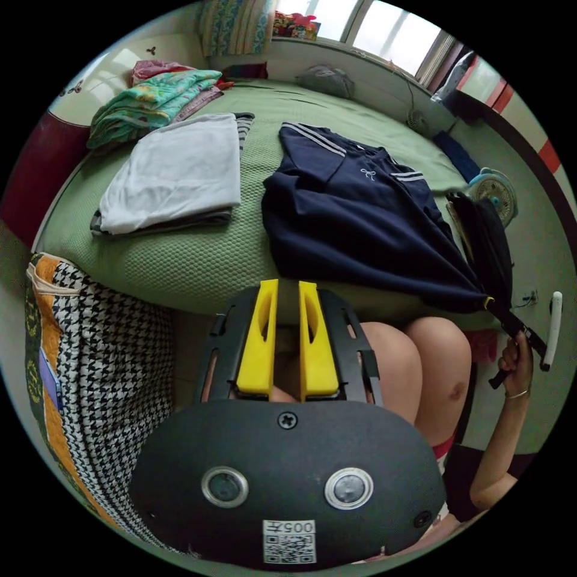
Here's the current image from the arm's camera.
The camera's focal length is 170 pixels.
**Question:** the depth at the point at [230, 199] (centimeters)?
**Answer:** The distance between the lens and the point at [230, 199] is 24.1 cm.

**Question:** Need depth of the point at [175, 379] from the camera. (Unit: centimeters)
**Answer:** The point at [175, 379] sits 59.6 cm from the camera.

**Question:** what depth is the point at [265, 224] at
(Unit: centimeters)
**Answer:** In camera coordinates, the point at [265, 224] has a depth of 24.5 cm.

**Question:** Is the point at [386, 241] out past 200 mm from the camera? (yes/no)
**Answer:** yes

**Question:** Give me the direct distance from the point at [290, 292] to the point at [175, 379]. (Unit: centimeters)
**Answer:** In the real scene, the point at [290, 292] and the point at [175, 379] are separated by 73.9 cm, point to point.

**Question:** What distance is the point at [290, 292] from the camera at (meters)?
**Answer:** The z-distance from the camera to the point at [290, 292] is 0.248 m.

